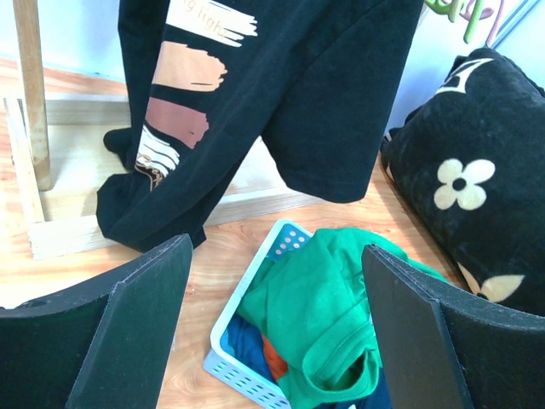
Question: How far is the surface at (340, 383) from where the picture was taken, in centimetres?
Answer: roughly 26.2 centimetres

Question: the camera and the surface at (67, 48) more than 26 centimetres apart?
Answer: yes

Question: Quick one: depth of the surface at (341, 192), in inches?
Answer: roughly 11.4 inches

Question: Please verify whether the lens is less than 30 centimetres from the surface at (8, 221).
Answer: no

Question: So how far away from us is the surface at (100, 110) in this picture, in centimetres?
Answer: roughly 51.1 centimetres

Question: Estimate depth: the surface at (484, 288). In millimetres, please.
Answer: roughly 591 millimetres

